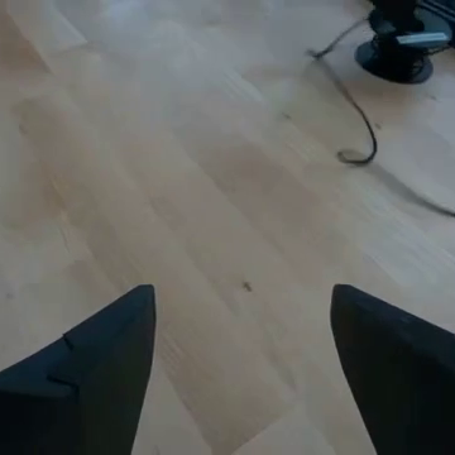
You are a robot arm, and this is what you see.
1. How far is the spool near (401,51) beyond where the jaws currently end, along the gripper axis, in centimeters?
roughly 26.6 cm
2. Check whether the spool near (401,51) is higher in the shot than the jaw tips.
yes
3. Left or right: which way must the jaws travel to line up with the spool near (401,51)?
right
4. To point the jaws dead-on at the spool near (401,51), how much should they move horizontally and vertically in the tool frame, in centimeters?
right: 14.9 cm and up: 7.5 cm
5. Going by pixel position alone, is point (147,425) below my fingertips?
yes
